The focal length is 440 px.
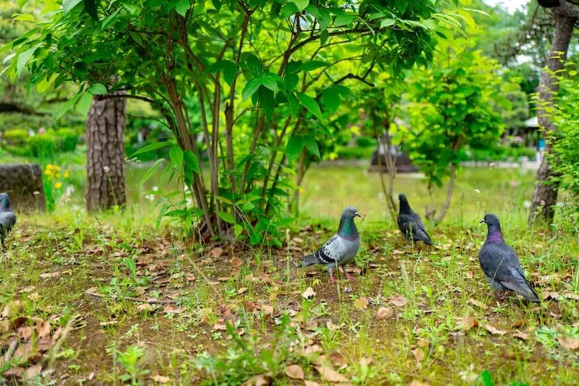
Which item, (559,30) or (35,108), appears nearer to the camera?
(559,30)

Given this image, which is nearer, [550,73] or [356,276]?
[356,276]

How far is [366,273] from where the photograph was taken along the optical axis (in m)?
2.99

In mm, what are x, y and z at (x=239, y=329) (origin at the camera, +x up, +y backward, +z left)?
(-687, -2235, 251)

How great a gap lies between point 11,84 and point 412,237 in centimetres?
799

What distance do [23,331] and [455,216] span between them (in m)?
4.76

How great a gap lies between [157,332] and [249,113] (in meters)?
3.24

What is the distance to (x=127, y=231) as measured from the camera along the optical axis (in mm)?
4046

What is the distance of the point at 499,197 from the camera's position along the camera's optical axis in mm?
5430

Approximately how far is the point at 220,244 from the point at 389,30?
6.38ft

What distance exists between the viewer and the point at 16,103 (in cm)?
857

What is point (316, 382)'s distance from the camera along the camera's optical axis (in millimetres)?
1824

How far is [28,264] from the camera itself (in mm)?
3171

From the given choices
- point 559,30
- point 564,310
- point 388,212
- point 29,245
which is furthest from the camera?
point 388,212

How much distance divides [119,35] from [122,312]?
1652 mm

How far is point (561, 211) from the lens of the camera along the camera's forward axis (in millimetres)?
3266

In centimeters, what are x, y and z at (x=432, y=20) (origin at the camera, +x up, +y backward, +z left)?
(88, -226, -73)

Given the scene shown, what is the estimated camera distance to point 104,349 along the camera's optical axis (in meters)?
2.10

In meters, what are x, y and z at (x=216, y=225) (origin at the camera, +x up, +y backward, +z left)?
(-0.26, -3.50, 0.58)

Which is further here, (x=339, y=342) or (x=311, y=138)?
(x=311, y=138)

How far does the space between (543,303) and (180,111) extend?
2546 millimetres

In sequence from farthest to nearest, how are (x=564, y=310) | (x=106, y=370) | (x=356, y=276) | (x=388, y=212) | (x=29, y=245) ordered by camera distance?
1. (x=388, y=212)
2. (x=29, y=245)
3. (x=356, y=276)
4. (x=564, y=310)
5. (x=106, y=370)

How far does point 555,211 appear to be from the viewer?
4.24 m
